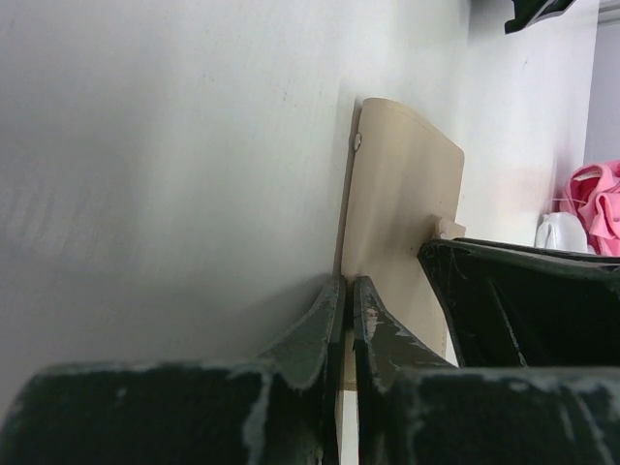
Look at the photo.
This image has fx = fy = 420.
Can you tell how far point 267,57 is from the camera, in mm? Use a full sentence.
The distance from the camera to point 267,57 is 122 millimeters.
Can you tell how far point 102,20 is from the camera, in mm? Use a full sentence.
The distance from the camera to point 102,20 is 89 millimeters.
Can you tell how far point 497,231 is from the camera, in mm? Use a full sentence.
The distance from the camera to point 497,231 is 294 millimeters.
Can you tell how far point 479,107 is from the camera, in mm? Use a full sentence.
The distance from the camera to point 479,107 is 252 millimeters.
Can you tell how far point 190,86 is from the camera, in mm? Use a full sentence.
The distance from the camera to point 190,86 is 104 millimeters.
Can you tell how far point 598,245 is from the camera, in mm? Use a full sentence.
The distance from the camera to point 598,245 is 403 millimeters.
